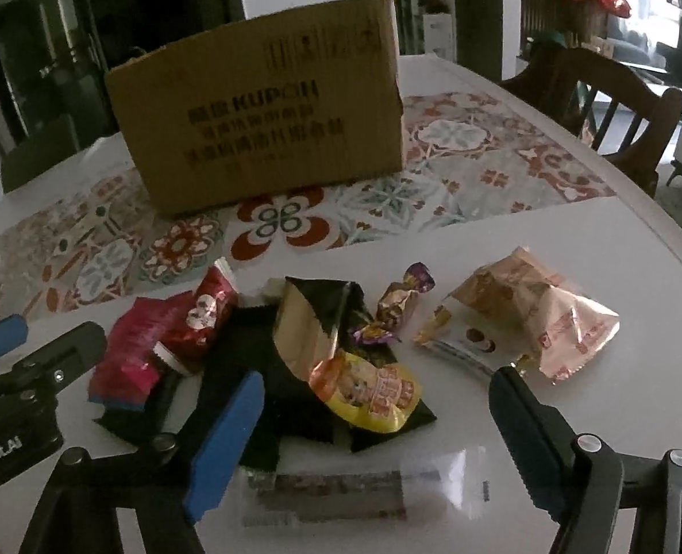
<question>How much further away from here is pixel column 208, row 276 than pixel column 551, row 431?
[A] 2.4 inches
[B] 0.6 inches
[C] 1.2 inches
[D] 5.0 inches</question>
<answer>[D]</answer>
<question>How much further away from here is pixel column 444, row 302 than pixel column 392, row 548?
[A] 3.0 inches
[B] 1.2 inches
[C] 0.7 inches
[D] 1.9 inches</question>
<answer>[A]</answer>
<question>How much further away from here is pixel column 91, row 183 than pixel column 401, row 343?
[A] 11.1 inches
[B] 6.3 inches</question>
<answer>[A]</answer>
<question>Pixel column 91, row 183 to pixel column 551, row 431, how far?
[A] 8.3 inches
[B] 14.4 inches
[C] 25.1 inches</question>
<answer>[C]</answer>
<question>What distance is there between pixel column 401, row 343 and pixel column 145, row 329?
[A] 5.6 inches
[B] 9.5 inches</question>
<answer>[A]</answer>
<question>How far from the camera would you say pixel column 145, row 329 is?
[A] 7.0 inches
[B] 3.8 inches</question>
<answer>[A]</answer>
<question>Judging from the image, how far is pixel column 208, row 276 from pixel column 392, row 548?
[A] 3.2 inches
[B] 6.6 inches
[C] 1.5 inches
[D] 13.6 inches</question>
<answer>[B]</answer>
